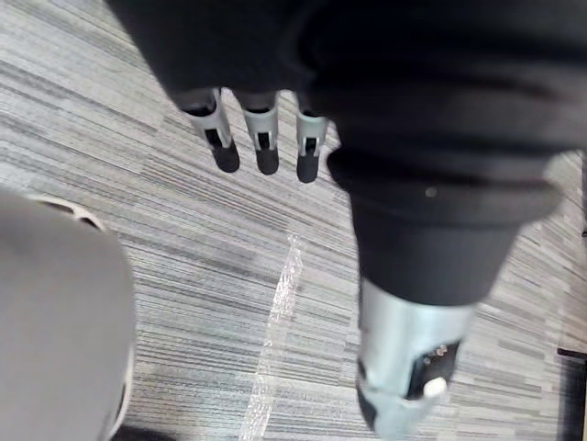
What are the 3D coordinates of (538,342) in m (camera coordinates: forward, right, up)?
(0.923, 0.797, -0.375)

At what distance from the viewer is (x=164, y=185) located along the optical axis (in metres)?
0.49

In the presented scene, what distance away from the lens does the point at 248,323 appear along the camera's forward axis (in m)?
0.54

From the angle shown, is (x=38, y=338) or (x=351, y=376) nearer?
(x=38, y=338)

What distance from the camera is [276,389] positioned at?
0.56 metres

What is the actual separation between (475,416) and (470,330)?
24.3 centimetres

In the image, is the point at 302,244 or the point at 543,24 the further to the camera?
the point at 302,244

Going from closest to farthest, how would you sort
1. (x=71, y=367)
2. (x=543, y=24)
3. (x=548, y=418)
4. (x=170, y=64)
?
(x=543, y=24) → (x=170, y=64) → (x=71, y=367) → (x=548, y=418)

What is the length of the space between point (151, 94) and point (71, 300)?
47.1cm

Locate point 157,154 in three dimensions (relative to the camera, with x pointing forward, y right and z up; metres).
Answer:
(0.487, -0.251, 0.131)

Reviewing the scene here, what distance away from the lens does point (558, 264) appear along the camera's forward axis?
0.99 metres

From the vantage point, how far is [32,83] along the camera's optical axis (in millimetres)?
422

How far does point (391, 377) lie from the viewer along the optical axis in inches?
2.66

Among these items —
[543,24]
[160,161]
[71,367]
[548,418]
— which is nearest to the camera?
[543,24]

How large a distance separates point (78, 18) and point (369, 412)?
2.180 ft

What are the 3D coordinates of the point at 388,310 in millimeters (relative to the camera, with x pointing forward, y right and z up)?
(64, 20, -19)

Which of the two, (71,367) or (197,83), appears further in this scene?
(71,367)

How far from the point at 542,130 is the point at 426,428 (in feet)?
2.94

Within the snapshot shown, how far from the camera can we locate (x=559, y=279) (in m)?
0.99

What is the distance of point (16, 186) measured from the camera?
1.344 feet

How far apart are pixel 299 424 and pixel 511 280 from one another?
77.7 cm

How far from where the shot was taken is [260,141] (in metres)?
0.18

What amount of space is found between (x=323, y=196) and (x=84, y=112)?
44.8 centimetres
